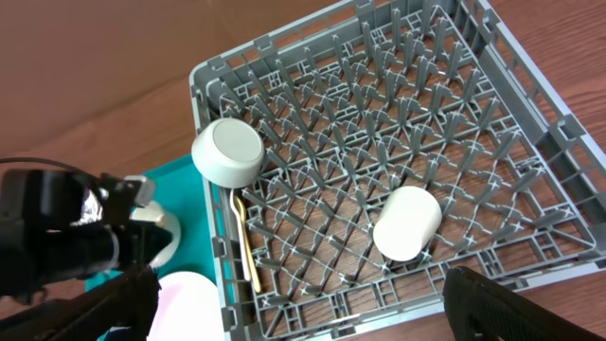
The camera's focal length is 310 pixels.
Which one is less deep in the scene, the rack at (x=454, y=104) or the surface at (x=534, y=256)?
The surface at (x=534, y=256)
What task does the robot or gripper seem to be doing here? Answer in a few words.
loading or unloading a dish rack
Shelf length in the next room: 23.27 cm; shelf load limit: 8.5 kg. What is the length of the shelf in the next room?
23.27 cm
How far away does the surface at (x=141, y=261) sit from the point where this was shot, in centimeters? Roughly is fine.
41 centimetres
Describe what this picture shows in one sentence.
A grey dish rack holding two white cup-like items and a thin utensil sits on a brown wooden surface, with a teal item, more dishes and black gripper parts at the left and bottom.
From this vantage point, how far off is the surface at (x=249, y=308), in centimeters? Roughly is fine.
45 centimetres
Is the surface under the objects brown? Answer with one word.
Yes
